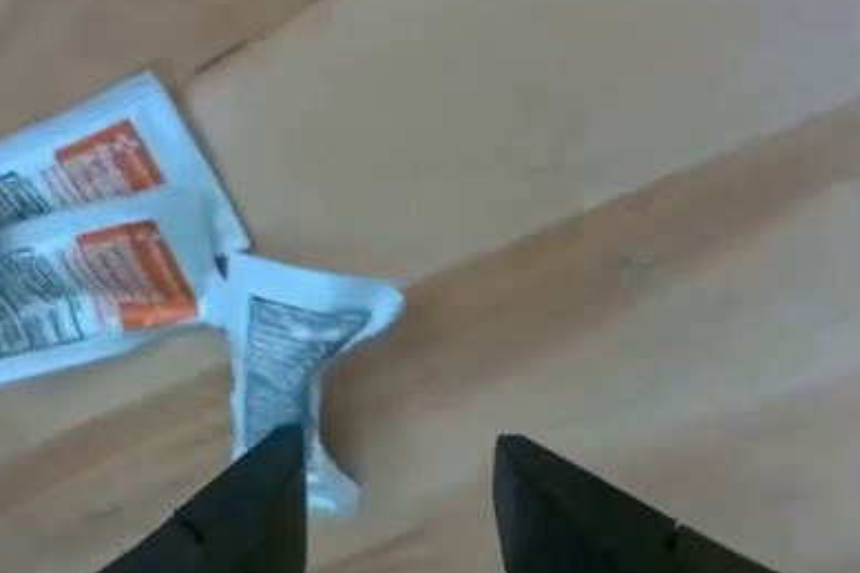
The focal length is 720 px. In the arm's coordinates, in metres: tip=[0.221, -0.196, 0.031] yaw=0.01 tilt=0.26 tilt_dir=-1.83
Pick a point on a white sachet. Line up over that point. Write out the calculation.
White sachet: pixel (93, 277)
Where the gripper would land: (407, 332)
Offset right in the image ≈ -0.059 m
Offset up in the image ≈ 0.012 m
Image right, in the arm's axes = (cos(yaw), sin(yaw)) = (cos(0.01), sin(0.01)) = (1.000, 0.010)
Image up, in the arm's axes = (-sin(yaw), cos(yaw)) = (-0.010, 1.000)
Move = offset right · image right + offset up · image up = -0.059 · (1.000, 0.010) + 0.012 · (-0.010, 1.000) = (-0.059, 0.011) m
New position = tip + move = (0.221, -0.196) + (-0.059, 0.011) = (0.162, -0.185) m
Length of the move = √((-0.059)² + 0.011²) = 0.060 m
Lined up already (within 0.02 m)? 0.060 ≥ 0.02, so no
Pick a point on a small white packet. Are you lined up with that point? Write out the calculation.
Small white packet: pixel (299, 310)
Where the gripper would land: (407, 332)
Offset right in the image ≈ -0.019 m
Offset up in the image ≈ 0.009 m
Image right, in the arm's axes = (cos(yaw), sin(yaw)) = (cos(0.01), sin(0.01)) = (1.000, 0.010)
Image up, in the arm's axes = (-sin(yaw), cos(yaw)) = (-0.010, 1.000)
Move = offset right · image right + offset up · image up = -0.019 · (1.000, 0.010) + 0.009 · (-0.010, 1.000) = (-0.019, 0.009) m
New position = tip + move = (0.221, -0.196) + (-0.019, 0.009) = (0.202, -0.187) m
Length of the move = √((-0.019)² + 0.009²) = 0.021 m
Lined up (within 0.02 m)? 0.021 ≥ 0.02, so no
